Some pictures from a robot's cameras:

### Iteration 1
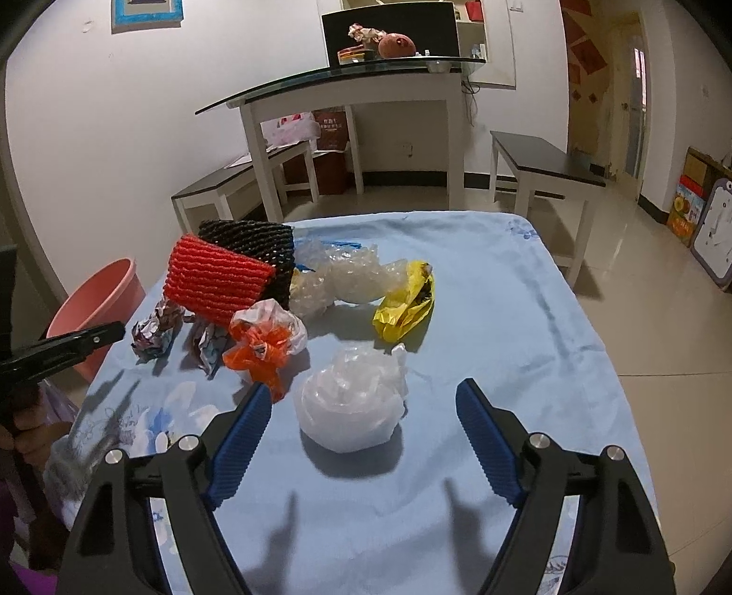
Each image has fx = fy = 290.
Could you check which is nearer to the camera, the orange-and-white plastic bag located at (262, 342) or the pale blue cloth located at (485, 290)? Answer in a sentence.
Of the orange-and-white plastic bag located at (262, 342) and the pale blue cloth located at (485, 290), the one in front from the camera's view is the orange-and-white plastic bag.
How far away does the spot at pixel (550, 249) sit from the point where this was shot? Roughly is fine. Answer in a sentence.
The camera's distance to the spot at pixel (550, 249) comes out to 1178 millimetres.
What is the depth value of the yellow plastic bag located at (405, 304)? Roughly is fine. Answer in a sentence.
Along the camera's viewing axis, the yellow plastic bag located at (405, 304) is 222 millimetres out.

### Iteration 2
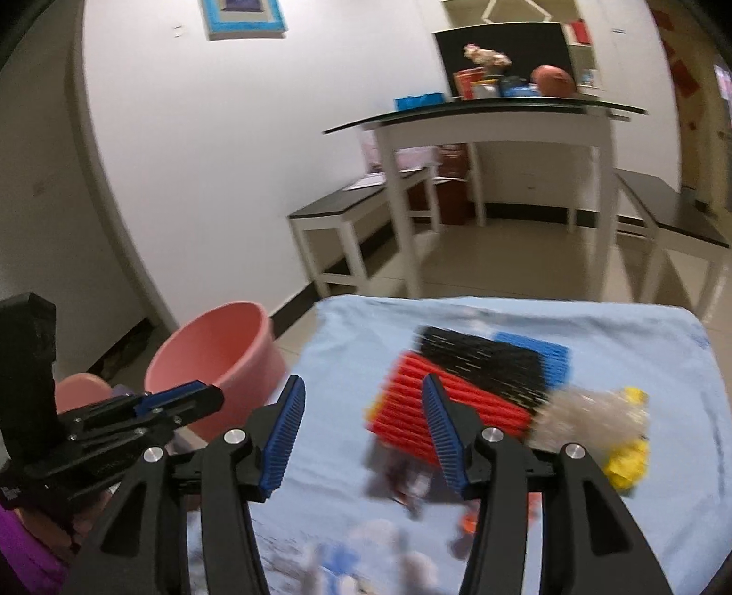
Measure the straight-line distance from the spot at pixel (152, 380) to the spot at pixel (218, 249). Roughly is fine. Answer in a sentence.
distance from the spot at pixel (152, 380) to the spot at pixel (218, 249) is roughly 730 millimetres
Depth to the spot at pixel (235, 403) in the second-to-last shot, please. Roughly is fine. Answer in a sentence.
Measured from the camera, the spot at pixel (235, 403) in the second-to-last shot is 197 millimetres away.
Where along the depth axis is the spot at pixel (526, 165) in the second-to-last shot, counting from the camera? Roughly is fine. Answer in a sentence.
Looking through the camera, the spot at pixel (526, 165) in the second-to-last shot is about 727 millimetres away.
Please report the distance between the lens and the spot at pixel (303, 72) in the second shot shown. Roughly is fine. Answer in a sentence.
Relative to the camera, the spot at pixel (303, 72) in the second shot shown sits at a depth of 1087 millimetres.
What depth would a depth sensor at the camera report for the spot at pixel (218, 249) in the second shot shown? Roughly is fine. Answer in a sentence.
Relative to the camera, the spot at pixel (218, 249) in the second shot shown sits at a depth of 963 millimetres.
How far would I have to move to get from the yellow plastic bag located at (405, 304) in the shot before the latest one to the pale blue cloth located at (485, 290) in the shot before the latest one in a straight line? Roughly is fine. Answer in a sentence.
In the real scene, the yellow plastic bag located at (405, 304) in the shot before the latest one and the pale blue cloth located at (485, 290) in the shot before the latest one are separated by 88 millimetres, point to point.
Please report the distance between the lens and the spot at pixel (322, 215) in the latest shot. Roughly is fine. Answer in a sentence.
Looking through the camera, the spot at pixel (322, 215) in the latest shot is about 1093 millimetres away.
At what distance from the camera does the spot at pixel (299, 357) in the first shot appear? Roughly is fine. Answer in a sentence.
The camera's distance to the spot at pixel (299, 357) in the first shot comes out to 226 millimetres.
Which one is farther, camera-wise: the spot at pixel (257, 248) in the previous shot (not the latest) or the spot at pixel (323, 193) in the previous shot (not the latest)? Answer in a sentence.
Looking at the spot at pixel (257, 248) in the previous shot (not the latest) and the spot at pixel (323, 193) in the previous shot (not the latest), the one further back is the spot at pixel (323, 193) in the previous shot (not the latest).
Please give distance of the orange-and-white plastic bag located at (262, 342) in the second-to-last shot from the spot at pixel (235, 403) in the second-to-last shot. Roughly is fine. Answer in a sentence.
The segment joining the orange-and-white plastic bag located at (262, 342) in the second-to-last shot and the spot at pixel (235, 403) in the second-to-last shot has a length of 61 millimetres.
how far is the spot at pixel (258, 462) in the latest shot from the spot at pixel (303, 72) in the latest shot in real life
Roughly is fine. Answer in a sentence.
The segment joining the spot at pixel (303, 72) in the latest shot and the spot at pixel (258, 462) in the latest shot has a length of 1566 millimetres.
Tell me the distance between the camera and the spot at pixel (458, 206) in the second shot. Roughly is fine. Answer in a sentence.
The range from the camera to the spot at pixel (458, 206) in the second shot is 1727 millimetres.
